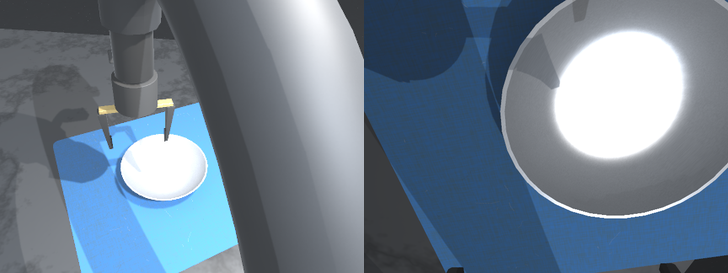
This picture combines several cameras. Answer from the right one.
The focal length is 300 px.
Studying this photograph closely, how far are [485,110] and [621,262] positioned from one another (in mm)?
224

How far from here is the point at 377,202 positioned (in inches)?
11.42

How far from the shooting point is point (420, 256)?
0.324 m

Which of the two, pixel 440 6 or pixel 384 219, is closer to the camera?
pixel 440 6

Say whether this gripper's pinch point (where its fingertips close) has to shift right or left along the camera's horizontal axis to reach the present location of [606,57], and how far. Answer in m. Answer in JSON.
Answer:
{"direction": "right", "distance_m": 0.038}

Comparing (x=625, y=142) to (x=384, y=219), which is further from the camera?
(x=384, y=219)

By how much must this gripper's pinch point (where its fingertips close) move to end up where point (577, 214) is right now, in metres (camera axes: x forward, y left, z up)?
(0.162, -0.025, -0.018)

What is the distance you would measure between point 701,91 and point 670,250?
7.21 inches

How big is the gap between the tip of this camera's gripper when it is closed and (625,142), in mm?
146

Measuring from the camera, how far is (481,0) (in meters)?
0.209

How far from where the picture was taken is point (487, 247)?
0.317 m

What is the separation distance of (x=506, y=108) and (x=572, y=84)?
5.8 cm

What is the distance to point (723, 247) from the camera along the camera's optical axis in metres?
0.319

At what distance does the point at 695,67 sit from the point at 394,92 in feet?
0.766

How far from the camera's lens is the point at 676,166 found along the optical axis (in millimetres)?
251

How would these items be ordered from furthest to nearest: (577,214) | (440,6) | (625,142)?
(577,214) > (625,142) > (440,6)

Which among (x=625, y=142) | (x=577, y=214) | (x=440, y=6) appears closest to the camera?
(x=440, y=6)

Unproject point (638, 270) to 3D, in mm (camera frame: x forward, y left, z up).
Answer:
(335, -104, -150)

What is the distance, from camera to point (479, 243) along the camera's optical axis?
31.4cm

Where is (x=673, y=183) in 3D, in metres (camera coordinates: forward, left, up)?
(0.250, -0.107, -0.039)

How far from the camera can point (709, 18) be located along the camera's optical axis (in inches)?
7.50

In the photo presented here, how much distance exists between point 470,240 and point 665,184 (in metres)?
0.202

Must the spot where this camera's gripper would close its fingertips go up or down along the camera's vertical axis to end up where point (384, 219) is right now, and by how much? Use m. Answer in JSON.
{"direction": "down", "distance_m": 0.024}

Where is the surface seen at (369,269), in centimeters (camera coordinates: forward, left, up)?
(33.3, 19.8, -14.9)

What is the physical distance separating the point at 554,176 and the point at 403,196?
151 millimetres

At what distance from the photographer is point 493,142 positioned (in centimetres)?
26.0
